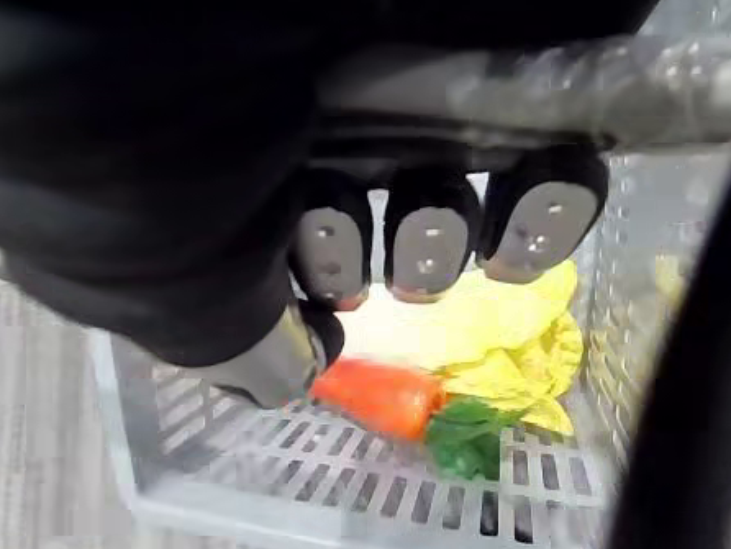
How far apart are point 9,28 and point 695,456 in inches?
4.00

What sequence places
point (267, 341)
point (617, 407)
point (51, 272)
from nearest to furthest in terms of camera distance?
point (51, 272) → point (267, 341) → point (617, 407)

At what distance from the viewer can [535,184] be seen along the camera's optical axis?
8.7cm

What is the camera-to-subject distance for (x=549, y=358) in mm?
344

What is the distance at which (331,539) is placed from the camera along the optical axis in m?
0.232

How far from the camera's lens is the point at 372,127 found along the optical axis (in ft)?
0.265

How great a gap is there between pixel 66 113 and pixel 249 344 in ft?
0.164

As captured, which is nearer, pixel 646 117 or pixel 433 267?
pixel 646 117

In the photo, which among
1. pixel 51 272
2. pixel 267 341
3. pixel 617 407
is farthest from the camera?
pixel 617 407

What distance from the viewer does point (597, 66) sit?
0.073m

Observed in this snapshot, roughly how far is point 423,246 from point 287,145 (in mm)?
42

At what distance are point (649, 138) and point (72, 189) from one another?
7.7 centimetres

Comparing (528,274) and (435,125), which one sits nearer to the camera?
(435,125)

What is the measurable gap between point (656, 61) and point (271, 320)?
68 millimetres

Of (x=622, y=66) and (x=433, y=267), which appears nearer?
(x=622, y=66)

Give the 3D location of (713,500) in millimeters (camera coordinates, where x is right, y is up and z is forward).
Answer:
(56, -37, 81)

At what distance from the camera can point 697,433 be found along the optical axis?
0.253 feet

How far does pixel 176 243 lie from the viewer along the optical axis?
62 millimetres

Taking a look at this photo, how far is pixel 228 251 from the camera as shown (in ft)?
0.224

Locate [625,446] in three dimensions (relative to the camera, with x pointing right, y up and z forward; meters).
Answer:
(0.137, -0.091, 0.266)

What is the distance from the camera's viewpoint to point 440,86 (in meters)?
0.074

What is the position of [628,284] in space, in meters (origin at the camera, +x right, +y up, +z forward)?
(0.147, -0.006, 0.291)

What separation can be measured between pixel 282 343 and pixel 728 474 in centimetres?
7.7
